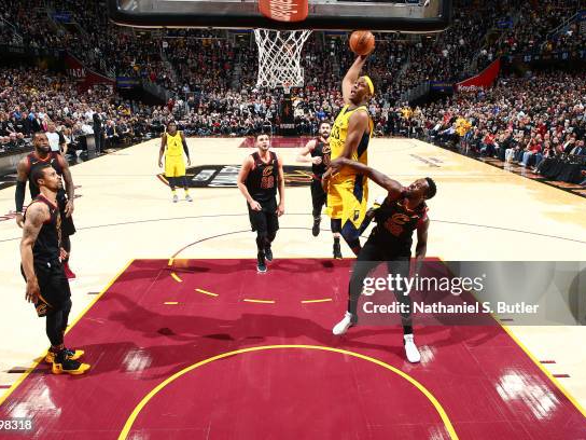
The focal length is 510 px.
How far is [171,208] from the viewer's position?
10.8m

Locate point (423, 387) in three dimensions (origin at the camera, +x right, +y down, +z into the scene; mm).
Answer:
(1045, 1337, 4102)

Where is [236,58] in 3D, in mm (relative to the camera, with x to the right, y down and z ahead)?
(-4023, -11450, 36484)

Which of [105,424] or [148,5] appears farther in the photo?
[148,5]

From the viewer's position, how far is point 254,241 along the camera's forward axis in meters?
8.44

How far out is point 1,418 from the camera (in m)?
3.68

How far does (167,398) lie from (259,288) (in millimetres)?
2457

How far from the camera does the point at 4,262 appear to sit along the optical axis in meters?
7.27

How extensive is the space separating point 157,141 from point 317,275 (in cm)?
2026

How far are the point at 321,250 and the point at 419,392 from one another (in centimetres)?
394

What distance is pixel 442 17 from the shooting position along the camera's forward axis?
11530 millimetres

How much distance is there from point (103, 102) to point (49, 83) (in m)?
3.15

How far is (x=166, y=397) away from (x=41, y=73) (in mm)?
29435

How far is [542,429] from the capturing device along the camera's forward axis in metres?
3.59

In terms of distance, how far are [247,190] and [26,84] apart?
76.5ft

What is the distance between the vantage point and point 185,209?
10686mm

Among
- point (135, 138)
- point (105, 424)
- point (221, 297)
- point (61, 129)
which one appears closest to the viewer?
point (105, 424)

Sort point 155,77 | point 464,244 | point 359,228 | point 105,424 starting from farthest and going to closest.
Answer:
point 155,77, point 464,244, point 359,228, point 105,424

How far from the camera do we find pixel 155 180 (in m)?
14.2

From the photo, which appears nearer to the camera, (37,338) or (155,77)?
(37,338)

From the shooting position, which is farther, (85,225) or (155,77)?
(155,77)

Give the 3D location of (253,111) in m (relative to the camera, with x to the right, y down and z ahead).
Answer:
(-2.27, -6.24, 29.57)

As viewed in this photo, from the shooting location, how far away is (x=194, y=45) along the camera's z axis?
121 ft
